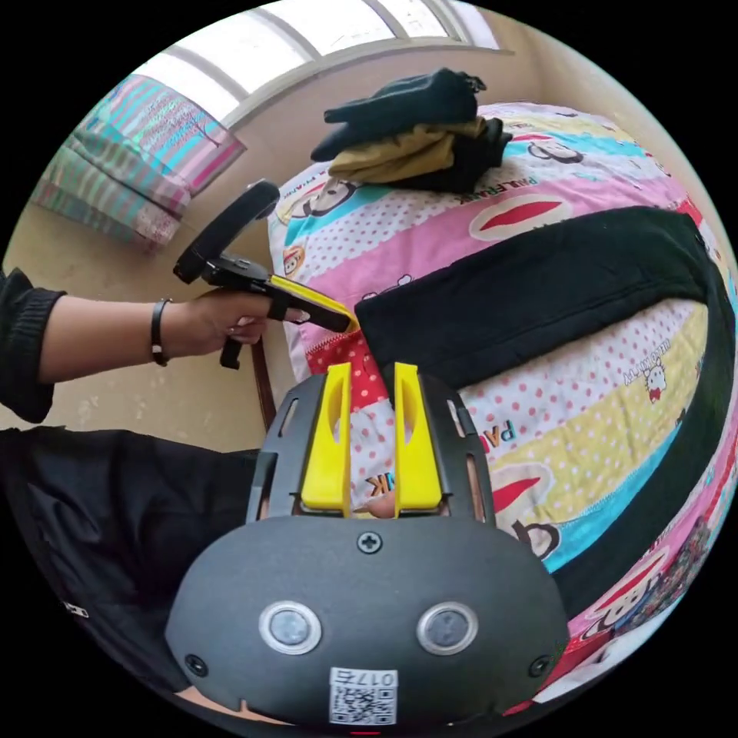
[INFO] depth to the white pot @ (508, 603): no white pot visible
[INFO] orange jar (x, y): not found
